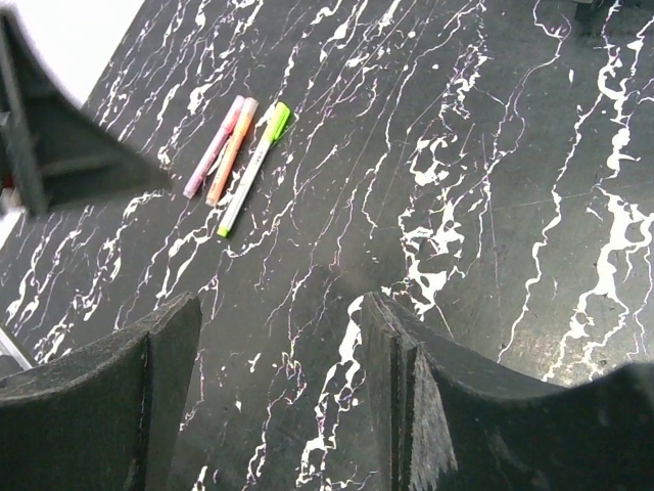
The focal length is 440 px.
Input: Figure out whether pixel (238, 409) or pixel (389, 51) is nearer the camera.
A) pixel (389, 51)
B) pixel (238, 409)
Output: B)
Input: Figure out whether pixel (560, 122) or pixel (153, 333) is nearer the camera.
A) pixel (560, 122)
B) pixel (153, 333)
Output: B)
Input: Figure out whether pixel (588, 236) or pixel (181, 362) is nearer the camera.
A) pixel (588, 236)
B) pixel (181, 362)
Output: B)
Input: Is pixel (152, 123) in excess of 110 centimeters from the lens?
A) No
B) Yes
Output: A)
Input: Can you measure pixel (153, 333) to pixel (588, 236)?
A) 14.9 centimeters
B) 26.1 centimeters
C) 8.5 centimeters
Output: B)
